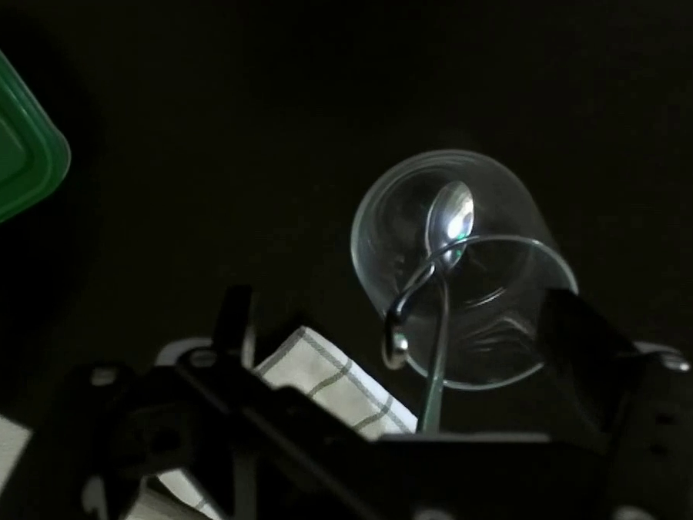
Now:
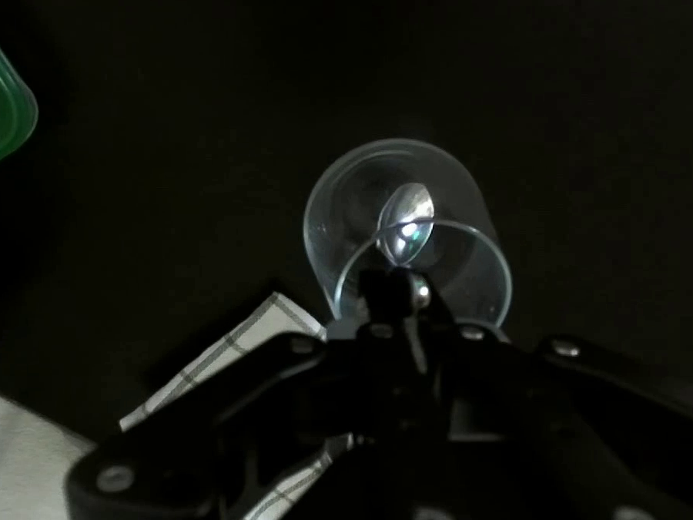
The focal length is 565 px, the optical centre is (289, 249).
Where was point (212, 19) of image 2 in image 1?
[240, 62]
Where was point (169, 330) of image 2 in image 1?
hidden
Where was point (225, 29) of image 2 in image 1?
[253, 71]
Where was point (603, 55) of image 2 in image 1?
[631, 89]
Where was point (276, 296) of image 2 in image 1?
[304, 329]
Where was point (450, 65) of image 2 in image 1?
[477, 101]
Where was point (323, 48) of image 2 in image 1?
[349, 87]
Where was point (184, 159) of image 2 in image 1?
[212, 197]
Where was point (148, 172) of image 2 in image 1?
[176, 210]
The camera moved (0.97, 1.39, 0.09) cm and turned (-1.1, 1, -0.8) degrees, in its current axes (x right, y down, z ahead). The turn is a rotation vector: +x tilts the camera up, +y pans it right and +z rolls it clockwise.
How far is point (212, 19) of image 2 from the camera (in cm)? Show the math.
Match in image 1: (240, 62)
Lens distortion: small
Without the rotation = (240, 62) rotated by (1.1, -1, 0.8) degrees = (232, 49)
Parallax in y = 49 − 19 = 30 px
Pixels from centre = 49 − 249 = -200 px
Depth = (focal length × move down − pixels from centre × move ahead) ÷ parallax = (565 × 1.39 − (-200) × 0.09) ÷ 30 = (785.35 − (-18)) ÷ 30 = 803.35 ÷ 30 = 26.8 cm
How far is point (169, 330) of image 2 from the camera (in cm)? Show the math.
Match in image 1: hidden, so can't triangulate
Depth by eye ≈ 35.7 cm
